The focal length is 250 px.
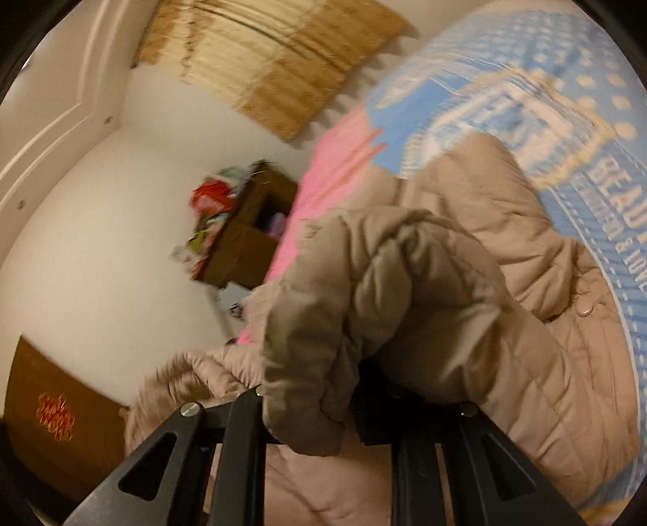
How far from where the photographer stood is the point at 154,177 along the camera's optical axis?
1.836 metres

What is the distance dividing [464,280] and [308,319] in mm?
51

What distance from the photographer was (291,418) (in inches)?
2.56

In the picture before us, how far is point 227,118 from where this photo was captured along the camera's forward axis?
173.5cm

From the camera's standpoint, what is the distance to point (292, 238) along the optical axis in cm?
71.2

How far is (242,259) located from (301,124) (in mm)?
1176

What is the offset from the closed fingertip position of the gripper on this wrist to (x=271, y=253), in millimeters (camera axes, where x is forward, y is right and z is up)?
(1628, -393, 214)

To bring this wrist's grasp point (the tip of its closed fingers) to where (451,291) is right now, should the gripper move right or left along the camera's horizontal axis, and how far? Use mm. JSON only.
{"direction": "right", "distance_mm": 38}

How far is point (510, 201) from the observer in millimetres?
141

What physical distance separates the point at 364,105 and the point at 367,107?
76 millimetres

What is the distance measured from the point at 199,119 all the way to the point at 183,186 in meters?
0.678

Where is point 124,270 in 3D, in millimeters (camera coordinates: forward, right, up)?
(1434, -1541, 56)

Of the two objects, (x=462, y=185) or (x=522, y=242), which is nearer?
(x=522, y=242)

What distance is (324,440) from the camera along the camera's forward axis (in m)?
0.074

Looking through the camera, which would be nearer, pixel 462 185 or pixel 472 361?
pixel 472 361

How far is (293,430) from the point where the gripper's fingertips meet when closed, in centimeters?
6.5

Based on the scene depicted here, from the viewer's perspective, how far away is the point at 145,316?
143.8 cm

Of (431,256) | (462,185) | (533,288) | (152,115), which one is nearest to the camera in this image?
(431,256)

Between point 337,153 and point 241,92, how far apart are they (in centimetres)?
147.3

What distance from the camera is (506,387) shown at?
7.3cm

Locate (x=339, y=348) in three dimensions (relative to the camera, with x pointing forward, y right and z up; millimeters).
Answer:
(70, 4, -21)

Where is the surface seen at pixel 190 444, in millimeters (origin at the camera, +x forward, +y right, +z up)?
(52, -39, -48)

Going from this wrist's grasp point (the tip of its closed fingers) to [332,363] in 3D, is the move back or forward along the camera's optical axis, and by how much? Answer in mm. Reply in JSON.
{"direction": "back", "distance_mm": 58}

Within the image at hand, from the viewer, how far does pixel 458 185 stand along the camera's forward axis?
0.184 m

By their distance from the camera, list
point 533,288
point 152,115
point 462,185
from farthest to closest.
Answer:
1. point 152,115
2. point 462,185
3. point 533,288

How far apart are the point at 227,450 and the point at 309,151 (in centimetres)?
225.9

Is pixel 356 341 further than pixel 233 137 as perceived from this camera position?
No
